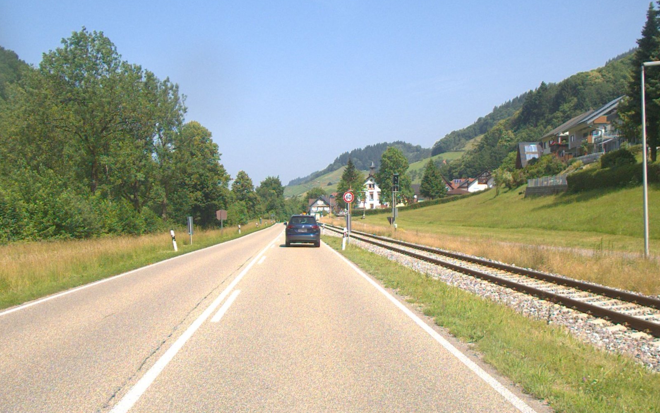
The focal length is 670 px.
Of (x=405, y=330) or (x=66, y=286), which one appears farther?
(x=66, y=286)

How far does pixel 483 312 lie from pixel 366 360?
156 inches

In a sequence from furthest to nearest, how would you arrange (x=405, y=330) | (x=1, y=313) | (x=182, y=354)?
(x=1, y=313) → (x=405, y=330) → (x=182, y=354)

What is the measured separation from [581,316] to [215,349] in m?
7.54

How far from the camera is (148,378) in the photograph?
20.8 ft

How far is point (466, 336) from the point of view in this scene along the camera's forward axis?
28.6ft

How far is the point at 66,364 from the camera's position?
704 centimetres

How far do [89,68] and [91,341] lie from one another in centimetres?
5149

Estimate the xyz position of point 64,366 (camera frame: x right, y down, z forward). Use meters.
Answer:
(-2.80, 1.61, 6.98)

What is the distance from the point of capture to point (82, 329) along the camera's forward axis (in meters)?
9.30

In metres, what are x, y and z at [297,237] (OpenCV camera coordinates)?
(-1.65, 1.52, 33.47)

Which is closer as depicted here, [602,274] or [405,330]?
[405,330]

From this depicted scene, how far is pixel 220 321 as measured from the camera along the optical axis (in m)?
9.96

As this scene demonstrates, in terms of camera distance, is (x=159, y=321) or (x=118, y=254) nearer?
(x=159, y=321)

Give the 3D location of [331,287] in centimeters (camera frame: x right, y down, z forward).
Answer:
(2, 177, 1524)

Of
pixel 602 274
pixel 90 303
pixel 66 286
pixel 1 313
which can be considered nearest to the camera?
pixel 1 313

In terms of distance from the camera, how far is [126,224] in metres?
60.5

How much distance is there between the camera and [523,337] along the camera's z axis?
8684 mm

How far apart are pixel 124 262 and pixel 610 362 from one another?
750 inches

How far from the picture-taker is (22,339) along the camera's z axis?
8607 mm

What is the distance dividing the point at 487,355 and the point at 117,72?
51711 mm

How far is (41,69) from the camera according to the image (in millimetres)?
52944

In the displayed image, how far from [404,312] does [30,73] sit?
50874 millimetres
